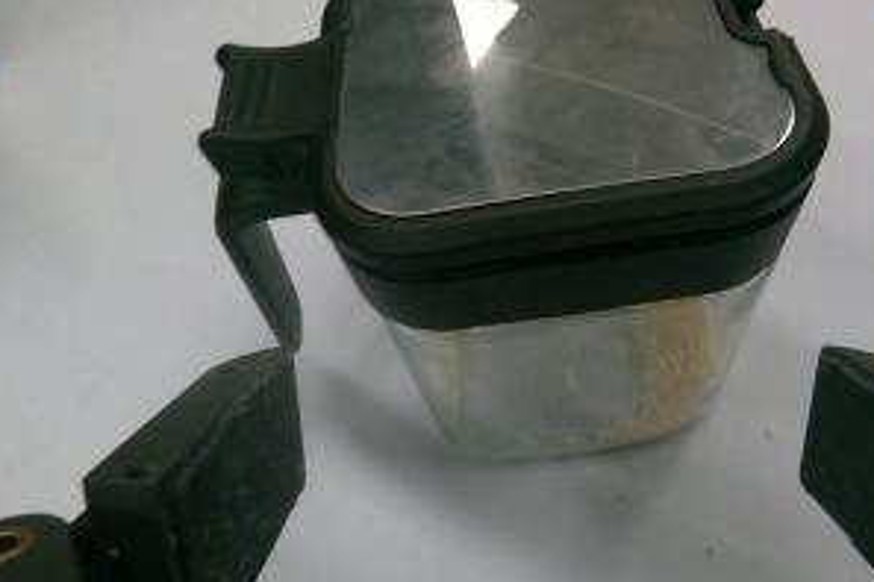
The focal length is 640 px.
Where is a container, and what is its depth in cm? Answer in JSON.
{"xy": [548, 154], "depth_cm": 8.9}
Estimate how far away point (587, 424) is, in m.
0.14
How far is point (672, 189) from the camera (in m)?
0.08
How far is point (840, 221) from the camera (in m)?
0.18
